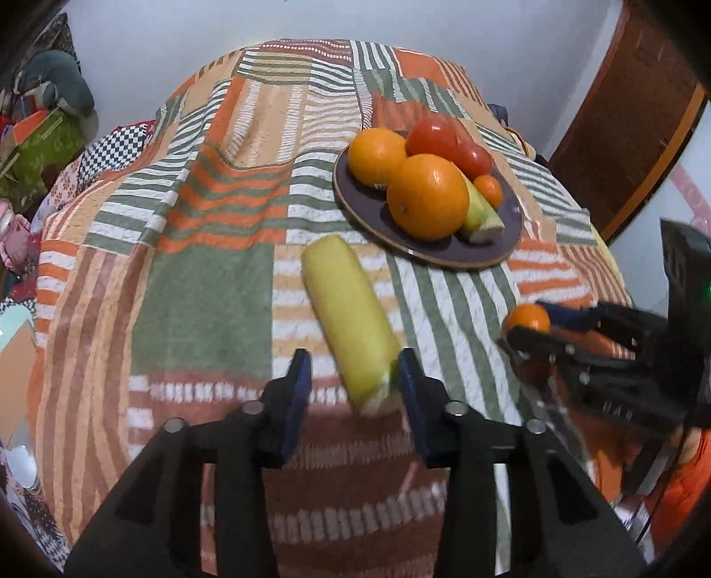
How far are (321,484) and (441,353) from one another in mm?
108

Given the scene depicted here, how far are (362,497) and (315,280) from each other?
127 mm

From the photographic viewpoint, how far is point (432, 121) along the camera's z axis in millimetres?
195

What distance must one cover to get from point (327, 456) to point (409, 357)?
7.0 cm

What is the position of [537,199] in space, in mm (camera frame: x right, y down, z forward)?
(239, -116, 291)

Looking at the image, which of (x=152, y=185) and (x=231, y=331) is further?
(x=152, y=185)

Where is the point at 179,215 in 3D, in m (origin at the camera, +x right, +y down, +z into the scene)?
(-0.150, -0.060, 0.191)

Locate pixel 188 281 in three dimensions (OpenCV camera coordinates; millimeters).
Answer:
(-118, -4, 167)

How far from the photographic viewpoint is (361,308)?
0.148 m

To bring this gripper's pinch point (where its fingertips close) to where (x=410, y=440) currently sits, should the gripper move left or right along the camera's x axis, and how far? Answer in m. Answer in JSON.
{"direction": "right", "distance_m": 0.031}

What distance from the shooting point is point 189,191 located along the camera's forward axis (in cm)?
19.7

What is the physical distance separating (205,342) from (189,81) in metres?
0.534

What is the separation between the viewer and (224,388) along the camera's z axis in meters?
0.128

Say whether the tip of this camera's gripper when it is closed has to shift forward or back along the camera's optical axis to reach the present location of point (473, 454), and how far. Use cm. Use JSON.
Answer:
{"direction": "back", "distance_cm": 7.5}

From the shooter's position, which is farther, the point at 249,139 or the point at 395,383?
the point at 249,139

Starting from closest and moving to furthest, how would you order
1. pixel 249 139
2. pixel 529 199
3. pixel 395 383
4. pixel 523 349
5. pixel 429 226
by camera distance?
pixel 395 383 < pixel 523 349 < pixel 429 226 < pixel 249 139 < pixel 529 199

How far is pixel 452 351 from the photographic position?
0.551ft

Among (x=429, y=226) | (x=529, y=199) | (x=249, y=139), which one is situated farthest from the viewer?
(x=529, y=199)

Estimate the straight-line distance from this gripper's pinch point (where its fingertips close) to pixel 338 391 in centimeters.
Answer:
3.1

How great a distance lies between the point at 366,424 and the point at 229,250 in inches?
6.02

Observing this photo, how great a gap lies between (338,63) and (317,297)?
1.517 feet

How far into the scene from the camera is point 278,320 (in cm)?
16.5

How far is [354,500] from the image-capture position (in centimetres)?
10.5

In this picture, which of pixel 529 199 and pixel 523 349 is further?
pixel 529 199

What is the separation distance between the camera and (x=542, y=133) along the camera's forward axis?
4.960 feet

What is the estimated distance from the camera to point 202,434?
6.4 centimetres

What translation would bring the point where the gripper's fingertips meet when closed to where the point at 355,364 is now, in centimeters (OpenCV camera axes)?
(0.0, 0.4, 0.4)
